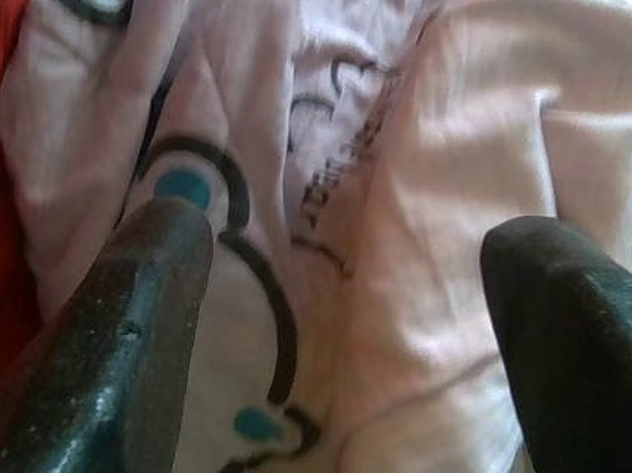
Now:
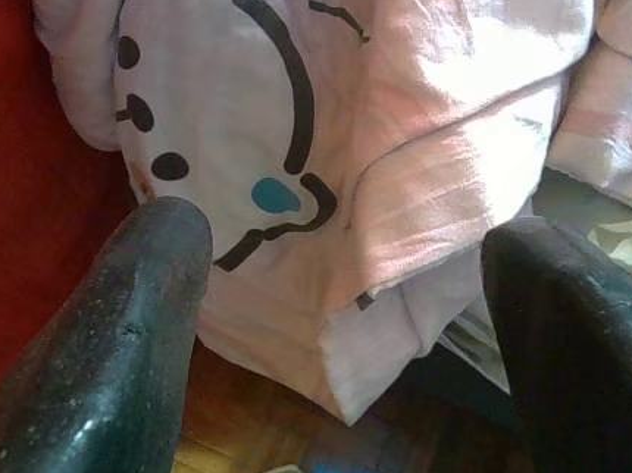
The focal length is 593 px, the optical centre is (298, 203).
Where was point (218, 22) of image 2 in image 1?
hidden
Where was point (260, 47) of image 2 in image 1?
[245, 283]
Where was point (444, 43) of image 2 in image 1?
[423, 308]
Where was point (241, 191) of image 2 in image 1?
[223, 420]
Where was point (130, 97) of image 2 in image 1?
hidden
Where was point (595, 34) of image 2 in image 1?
hidden
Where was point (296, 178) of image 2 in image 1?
[279, 409]
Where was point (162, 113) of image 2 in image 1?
hidden
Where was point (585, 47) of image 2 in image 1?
hidden
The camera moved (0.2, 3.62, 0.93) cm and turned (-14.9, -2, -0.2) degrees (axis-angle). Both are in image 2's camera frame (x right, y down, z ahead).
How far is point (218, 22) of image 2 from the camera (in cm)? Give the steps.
Same point in image 1: hidden, so can't triangulate
Depth ≈ 27.5 cm
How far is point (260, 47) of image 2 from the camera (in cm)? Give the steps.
Same point in image 1: (245, 283)
Lens distortion: small
With the camera's turn undone = (245, 283) rotated by (14.9, 2, 0.2) degrees = (266, 128)
Parallax in y = 128 - 47 = 81 px
Pixels from centre = 128 - 203 = -75 px
Depth = (focal length * move down - pixels from centre * move ahead) / parallax = (593 * 3.62 - (-75) * 0.93) / 81 = (2146.66 - (-69.75)) / 81 = 2216.41 / 81 = 27.4 cm
